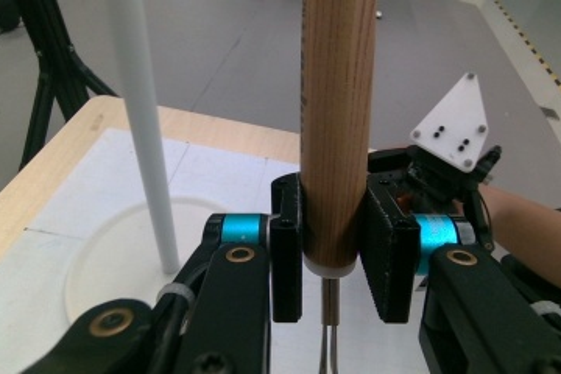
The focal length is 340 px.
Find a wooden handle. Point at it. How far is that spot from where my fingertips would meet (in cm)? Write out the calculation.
Where the fingertips would meet: pixel (326, 209), depth: about 11.4 cm
Wooden handle: pixel (337, 19), depth: about 8.0 cm
Ahead = object depth - fingertip depth = 8.0 - 11.4 = -3.4 cm
Right of the fingertips: about 0.0 cm
Down from the fingertips: about -4.7 cm
Distance = sqrt(ahead^2 + right^2 + down^2) = sqrt((-3.4)^2 + 0.0^2 + (-4.7)^2) = 5.8 cm
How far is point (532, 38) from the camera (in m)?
3.062
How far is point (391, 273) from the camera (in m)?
0.077
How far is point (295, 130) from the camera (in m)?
1.561
